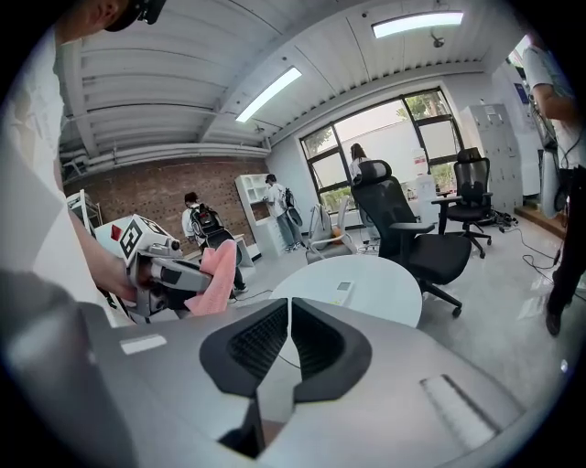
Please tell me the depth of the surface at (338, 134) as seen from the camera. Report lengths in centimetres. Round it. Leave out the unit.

280

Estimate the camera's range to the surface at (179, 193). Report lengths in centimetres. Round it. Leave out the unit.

208

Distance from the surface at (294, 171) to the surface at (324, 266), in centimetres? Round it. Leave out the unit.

344

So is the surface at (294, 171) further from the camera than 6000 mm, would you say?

nope

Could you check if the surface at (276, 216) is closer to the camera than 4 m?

yep

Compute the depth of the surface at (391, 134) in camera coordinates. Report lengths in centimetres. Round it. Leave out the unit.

215

